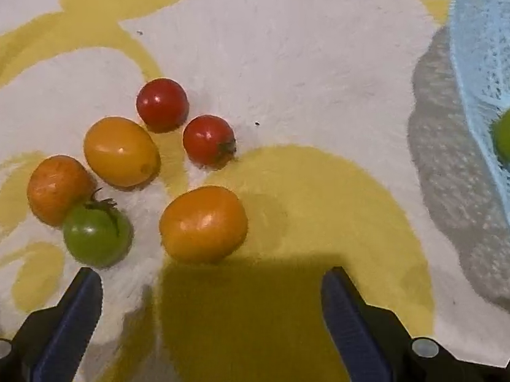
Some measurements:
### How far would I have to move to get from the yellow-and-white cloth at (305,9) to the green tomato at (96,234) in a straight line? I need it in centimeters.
19.0 centimeters.

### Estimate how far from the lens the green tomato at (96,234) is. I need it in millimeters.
178 millimeters.

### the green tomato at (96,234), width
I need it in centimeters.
3.6 centimeters.

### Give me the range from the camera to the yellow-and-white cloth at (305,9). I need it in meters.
0.228 meters.

